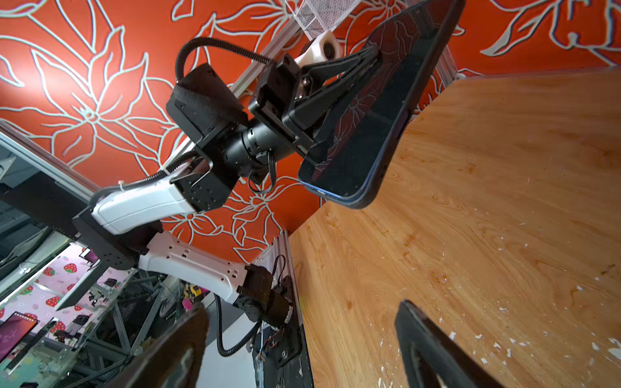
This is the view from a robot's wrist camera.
### Can you tell me which is farther away, the point at (529, 323) or the point at (131, 369)?
the point at (529, 323)

### Can you tell me which is farther away, the point at (305, 84) or the point at (436, 344)?
the point at (305, 84)

### Can you tell me which is farther away, the point at (394, 336) or the point at (374, 270)?
the point at (374, 270)

### Give the depth of the point at (309, 139) relative to the camera. I need it in inches.
7.9 in

